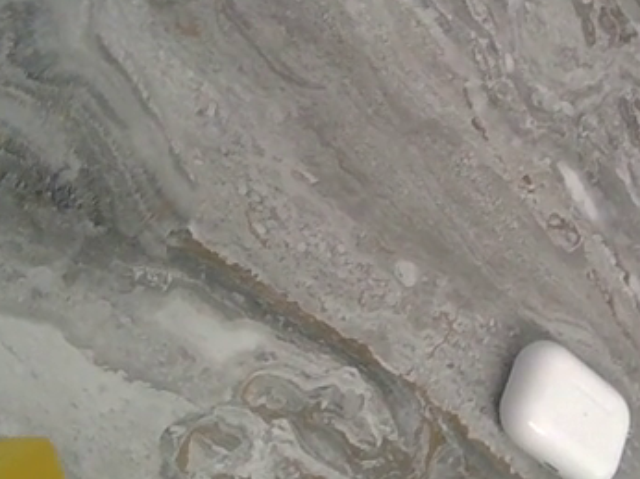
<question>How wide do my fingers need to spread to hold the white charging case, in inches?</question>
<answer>The white charging case has a width of 1.6 inches.</answer>
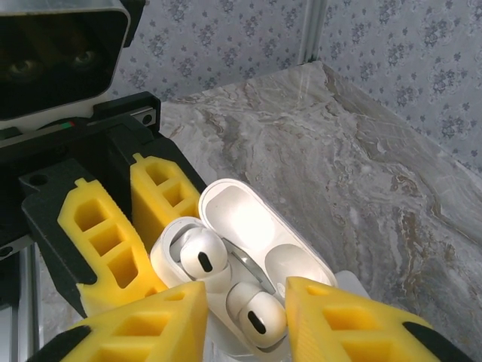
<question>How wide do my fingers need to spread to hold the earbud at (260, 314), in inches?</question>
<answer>The earbud at (260, 314) has a width of 0.6 inches.</answer>
